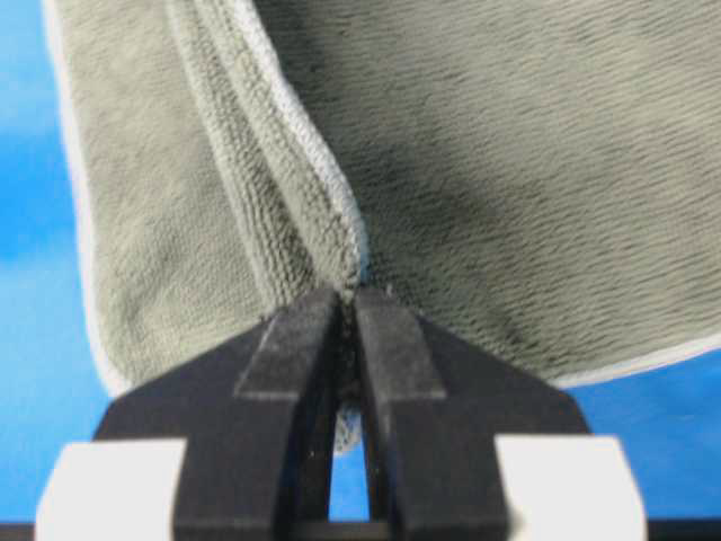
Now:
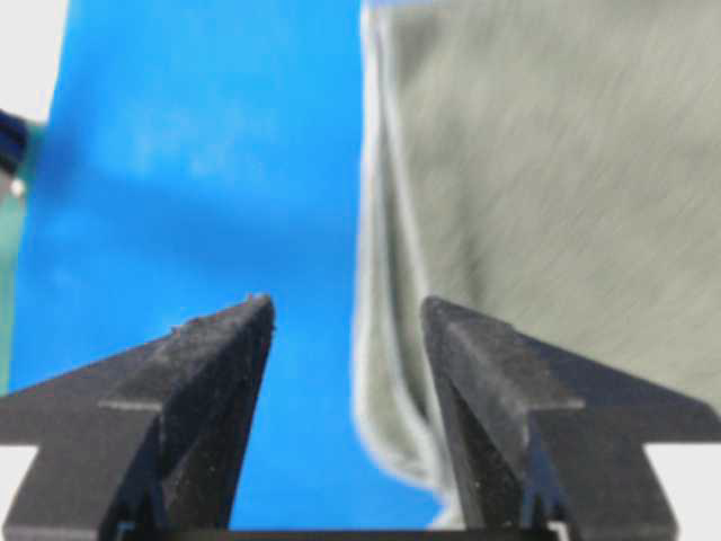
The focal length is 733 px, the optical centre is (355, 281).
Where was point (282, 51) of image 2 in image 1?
out of view
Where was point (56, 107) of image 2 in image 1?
out of view
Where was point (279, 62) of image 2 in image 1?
out of view
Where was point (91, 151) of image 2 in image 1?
out of view
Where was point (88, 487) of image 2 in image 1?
on the gripper
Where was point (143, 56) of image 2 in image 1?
out of view
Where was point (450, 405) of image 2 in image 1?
on the gripper
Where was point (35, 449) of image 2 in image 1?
on the gripper
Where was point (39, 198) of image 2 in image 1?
out of view
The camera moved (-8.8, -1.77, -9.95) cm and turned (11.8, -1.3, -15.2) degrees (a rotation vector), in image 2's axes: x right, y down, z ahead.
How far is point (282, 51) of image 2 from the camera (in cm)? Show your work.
In image 1: out of view, so can't triangulate
Estimated depth: about 38.6 cm
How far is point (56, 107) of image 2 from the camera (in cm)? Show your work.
In image 1: out of view, so can't triangulate
Estimated depth: about 39.5 cm
